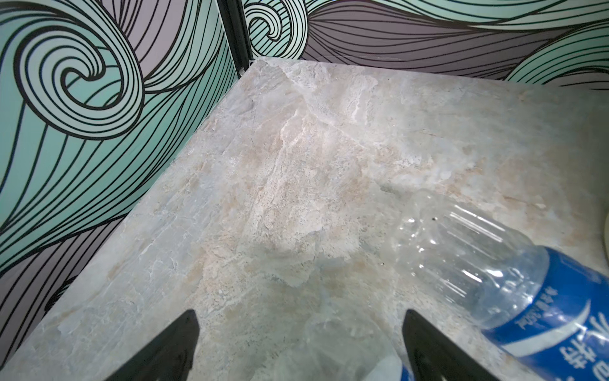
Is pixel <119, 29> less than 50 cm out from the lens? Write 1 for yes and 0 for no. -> 1
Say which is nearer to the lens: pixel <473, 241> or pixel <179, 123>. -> pixel <473, 241>
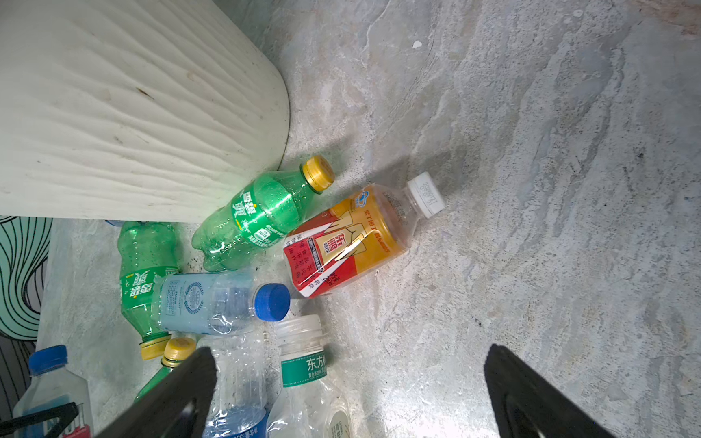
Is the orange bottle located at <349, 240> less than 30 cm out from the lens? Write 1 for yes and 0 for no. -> 1
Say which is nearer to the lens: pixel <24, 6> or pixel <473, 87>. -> pixel <24, 6>
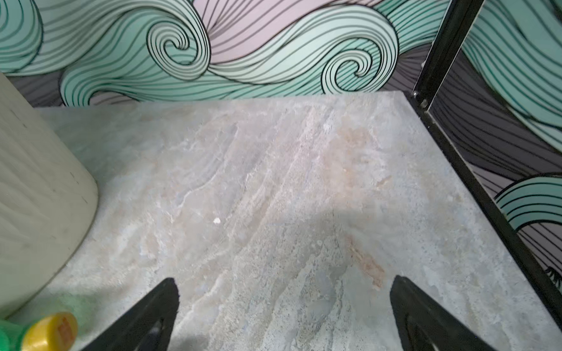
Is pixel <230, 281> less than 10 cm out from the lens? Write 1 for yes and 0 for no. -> 0
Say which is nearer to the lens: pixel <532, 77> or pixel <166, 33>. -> pixel <532, 77>
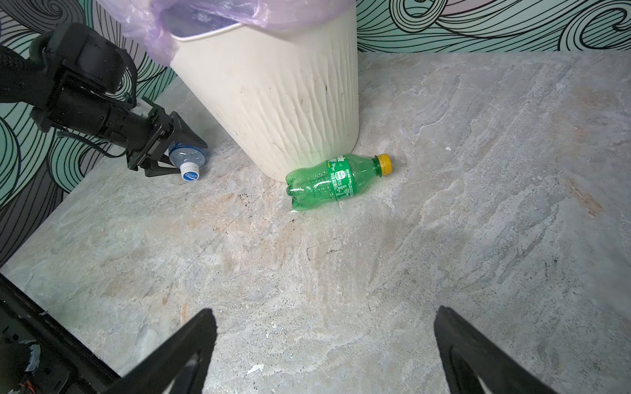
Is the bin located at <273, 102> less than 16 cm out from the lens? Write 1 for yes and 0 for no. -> 0
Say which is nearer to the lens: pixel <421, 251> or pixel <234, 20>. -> pixel <234, 20>
